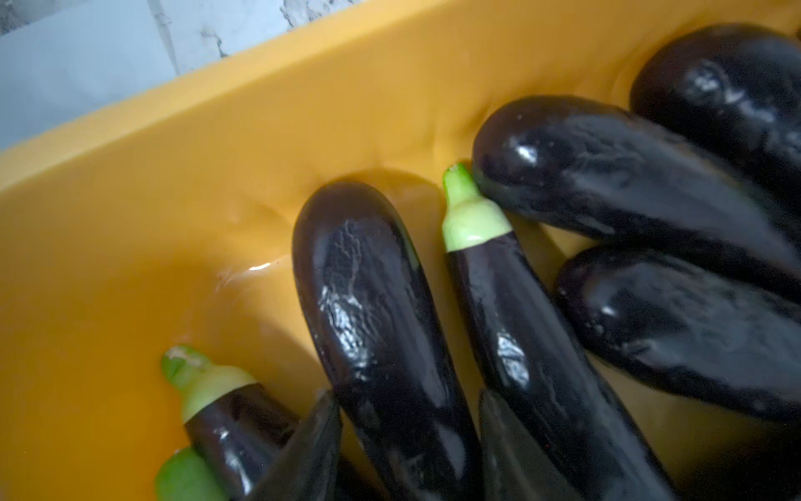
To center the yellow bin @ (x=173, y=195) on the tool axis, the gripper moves 65 millimeters to the left and 65 millimeters up.
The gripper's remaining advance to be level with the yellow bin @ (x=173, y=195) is 13 millimeters.
